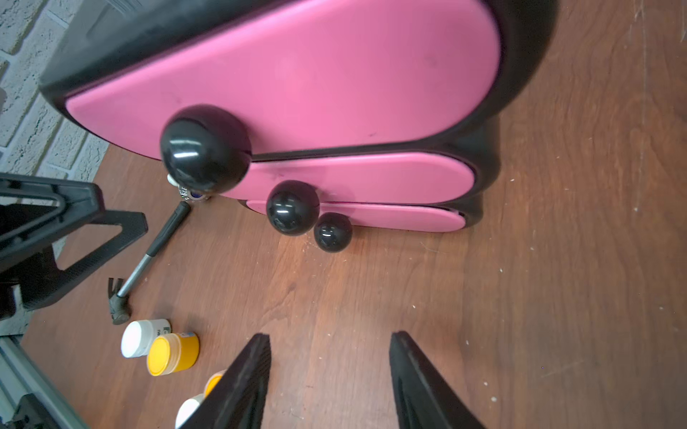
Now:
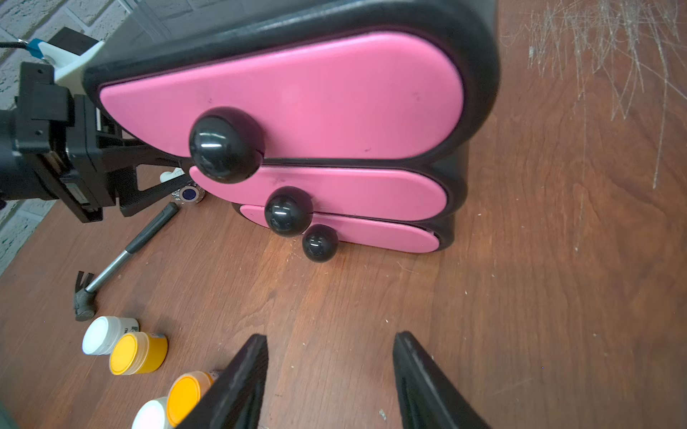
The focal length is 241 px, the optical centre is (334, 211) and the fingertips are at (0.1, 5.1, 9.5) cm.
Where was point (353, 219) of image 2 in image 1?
[366, 205]
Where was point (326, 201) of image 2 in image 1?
[333, 191]
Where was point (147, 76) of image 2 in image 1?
[104, 80]
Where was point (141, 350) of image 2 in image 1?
[174, 351]
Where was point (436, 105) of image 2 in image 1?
[461, 69]
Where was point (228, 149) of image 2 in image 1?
[207, 156]
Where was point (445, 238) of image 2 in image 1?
[472, 216]
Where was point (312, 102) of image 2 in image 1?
[300, 87]
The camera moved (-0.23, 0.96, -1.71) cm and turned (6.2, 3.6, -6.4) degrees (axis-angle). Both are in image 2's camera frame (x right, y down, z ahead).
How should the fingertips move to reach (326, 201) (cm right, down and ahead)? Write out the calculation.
Same point in image 1: (333, 191)
Lens distortion: small
Without the rotation = (333, 191) rotated by (-6.2, -3.6, 6.4) degrees = (319, 216)
Parallax in y = 216 − 201 = 15 px
Pixels from centre = 216 − 211 = 5 px
Depth = (focal length × move down − pixels from centre × move ahead) ÷ parallax = (241 × 0.96 − 5 × (-1.71)) ÷ 15 = (231.36 − (-8.55)) ÷ 15 = 239.91 ÷ 15 = 16.0 cm
Right of the camera = (x − centre x) × depth ÷ focal length = (326 − 334) × 16.0 ÷ 241 = -0.5 cm
Down from the camera = (y − centre y) × depth ÷ focal length = (201 − 211) × 16.0 ÷ 241 = -0.7 cm
Offset = (right, down, depth) − fingertips = (-0.5, -0.7, 16.0) − (0.1, 5.1, 9.5) = (-0.6, -5.8, 6.5) cm
If I closed now, would that point be between the fingertips? no
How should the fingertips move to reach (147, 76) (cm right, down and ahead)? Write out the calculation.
Same point in image 1: (104, 80)
Lens distortion: small
Without the rotation = (104, 80) rotated by (-6.2, -3.6, 6.4) degrees = (103, 80)
Parallax in x = 103 − 147 = -44 px
Pixels from centre = 103 − 334 = -231 px
Depth = (focal length × move right − pixels from centre × move ahead) ÷ parallax = (241 × (-0.23) − (-231) × (-1.71)) ÷ (-44) = (-55.43 − 395.01) ÷ (-44) = -450.44 ÷ (-44) = 10.2 cm
Right of the camera ≈ -7.9 cm
Down from the camera ≈ -5.4 cm
Offset = (right, down, depth) − fingertips = (-7.9, -5.4, 10.2) − (0.1, 5.1, 9.5) = (-8.0, -10.5, 0.7) cm
If I closed now, would that point be between the fingertips? no
